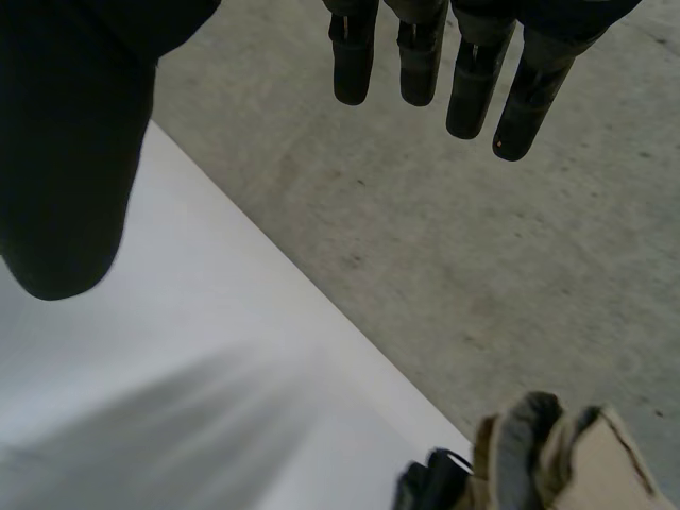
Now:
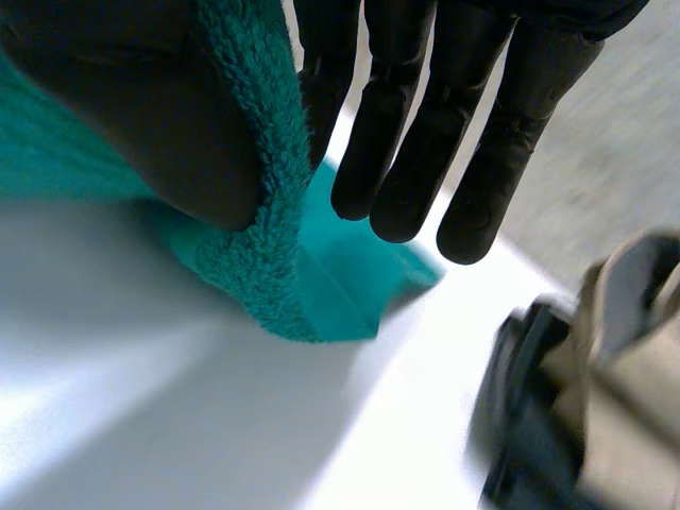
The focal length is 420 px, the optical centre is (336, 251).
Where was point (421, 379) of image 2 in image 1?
out of view
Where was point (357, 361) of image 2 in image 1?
out of view
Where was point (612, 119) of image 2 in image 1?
[496, 272]
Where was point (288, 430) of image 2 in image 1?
out of view
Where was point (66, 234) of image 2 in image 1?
out of view
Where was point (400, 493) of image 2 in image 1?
out of view
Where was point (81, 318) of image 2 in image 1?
out of view
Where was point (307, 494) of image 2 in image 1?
out of view
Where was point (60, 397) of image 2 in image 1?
out of view
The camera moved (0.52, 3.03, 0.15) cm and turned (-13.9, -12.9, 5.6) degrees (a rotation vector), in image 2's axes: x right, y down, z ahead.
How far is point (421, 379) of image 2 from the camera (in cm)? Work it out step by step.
Same point in image 1: out of view, so can't triangulate
Depth ≈ 26.4 cm
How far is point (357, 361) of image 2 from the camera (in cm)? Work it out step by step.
Same point in image 1: out of view, so can't triangulate
Depth ≈ 24.5 cm
